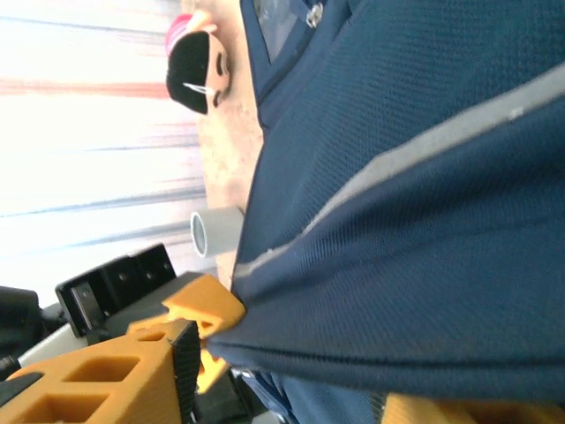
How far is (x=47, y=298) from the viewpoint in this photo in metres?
0.647

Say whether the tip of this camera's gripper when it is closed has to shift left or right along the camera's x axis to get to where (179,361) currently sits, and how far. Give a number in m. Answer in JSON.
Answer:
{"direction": "left", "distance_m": 0.024}

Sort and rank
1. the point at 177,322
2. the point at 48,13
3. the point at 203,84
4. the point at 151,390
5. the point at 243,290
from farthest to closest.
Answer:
the point at 48,13 > the point at 203,84 > the point at 243,290 > the point at 177,322 > the point at 151,390

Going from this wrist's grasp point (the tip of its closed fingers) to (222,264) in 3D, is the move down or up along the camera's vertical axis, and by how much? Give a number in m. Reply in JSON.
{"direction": "down", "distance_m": 0.077}

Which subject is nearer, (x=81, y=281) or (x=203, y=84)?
(x=81, y=281)

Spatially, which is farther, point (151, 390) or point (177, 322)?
point (177, 322)

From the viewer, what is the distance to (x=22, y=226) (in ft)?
2.037

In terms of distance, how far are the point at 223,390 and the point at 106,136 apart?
0.523 meters

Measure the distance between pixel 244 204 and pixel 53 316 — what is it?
34.4 centimetres

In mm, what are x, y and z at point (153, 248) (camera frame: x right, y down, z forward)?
(-88, 27, 239)

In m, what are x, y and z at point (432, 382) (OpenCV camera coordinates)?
(0.027, 0.030, 0.061)

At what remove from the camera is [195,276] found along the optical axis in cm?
20.5

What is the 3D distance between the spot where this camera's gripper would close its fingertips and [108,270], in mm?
162

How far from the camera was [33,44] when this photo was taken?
619mm

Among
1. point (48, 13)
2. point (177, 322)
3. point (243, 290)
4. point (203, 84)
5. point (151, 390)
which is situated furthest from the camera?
point (48, 13)

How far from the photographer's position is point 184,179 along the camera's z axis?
30.10 inches

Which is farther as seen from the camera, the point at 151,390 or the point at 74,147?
the point at 74,147

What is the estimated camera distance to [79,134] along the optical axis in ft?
2.175

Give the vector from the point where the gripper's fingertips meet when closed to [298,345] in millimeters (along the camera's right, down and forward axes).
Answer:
(5, 6, 9)

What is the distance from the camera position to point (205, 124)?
0.674 m

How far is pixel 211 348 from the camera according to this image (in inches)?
6.49

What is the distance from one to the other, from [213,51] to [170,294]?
0.402m

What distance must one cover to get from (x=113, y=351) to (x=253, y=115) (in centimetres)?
45.2

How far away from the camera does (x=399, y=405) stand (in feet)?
0.228

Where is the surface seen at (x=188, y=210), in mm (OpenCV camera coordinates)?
(-204, 2, 771)

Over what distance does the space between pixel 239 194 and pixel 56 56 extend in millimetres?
436

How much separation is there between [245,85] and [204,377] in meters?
0.418
